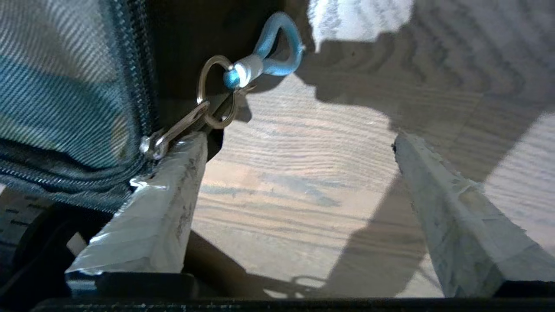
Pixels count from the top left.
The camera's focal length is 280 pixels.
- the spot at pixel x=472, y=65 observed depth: 22.9 centimeters
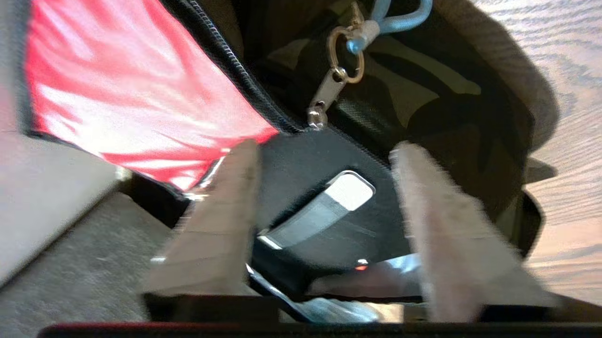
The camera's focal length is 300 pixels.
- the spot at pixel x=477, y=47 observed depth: 26.9 centimeters
